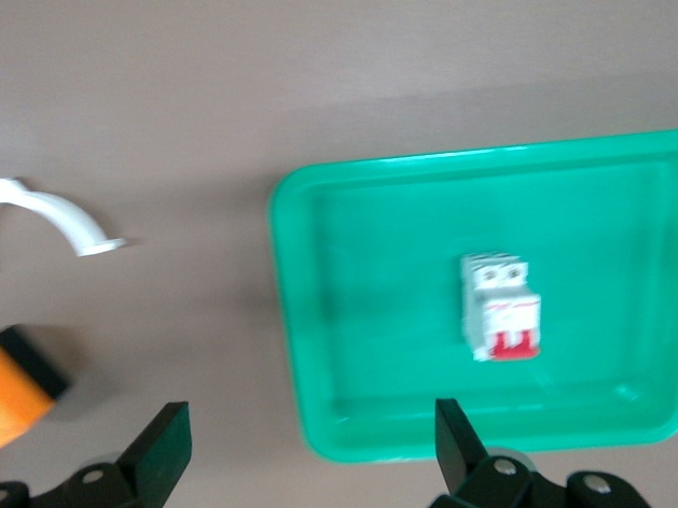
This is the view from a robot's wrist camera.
From where the picture was taken, the spot at pixel column 343, row 68 is about 299 millimetres away.
For the spot at pixel column 225, row 337 versus the spot at pixel column 584, row 85, closer to the camera is the spot at pixel column 584, row 85.
From the lens, the spot at pixel column 404, row 266 is about 341 millimetres away.
From the viewpoint of this photo, the spot at pixel column 102, row 272 is 353 millimetres away.
